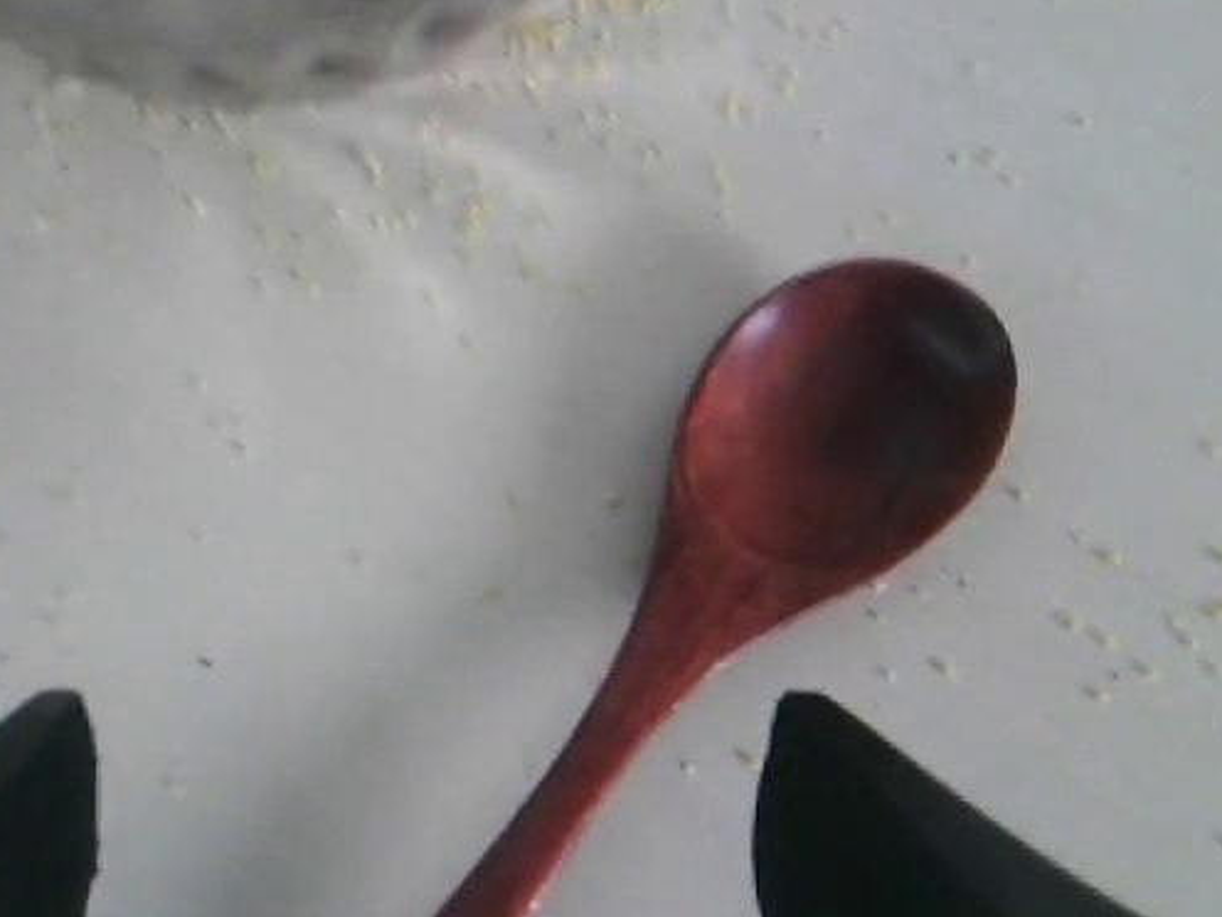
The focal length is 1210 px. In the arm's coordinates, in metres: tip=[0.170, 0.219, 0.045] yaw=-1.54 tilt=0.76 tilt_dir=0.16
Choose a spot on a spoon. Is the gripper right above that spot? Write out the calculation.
Spoon: pixel (846, 420)
Where the gripper would land: (470, 839)
Offset right in the image ≈ 0.058 m
Offset up in the image ≈ 0.062 m
Image right, in the arm's axes = (cos(yaw), sin(yaw)) = (cos(-1.54), sin(-1.54)) = (0.031, -1.000)
Image up, in the arm's axes = (-sin(yaw), cos(yaw)) = (1.000, 0.031)
Move = offset right · image right + offset up · image up = 0.058 · (0.031, -1.000) + 0.062 · (1.000, 0.031) = (0.064, -0.056) m
New position = tip + move = (0.170, 0.219) + (0.064, -0.056) = (0.234, 0.163) m
Length of the move = √(0.064² + (-0.056)²) = 0.085 m
Lined up (within 0.02 m)? 0.085 ≥ 0.02, so no
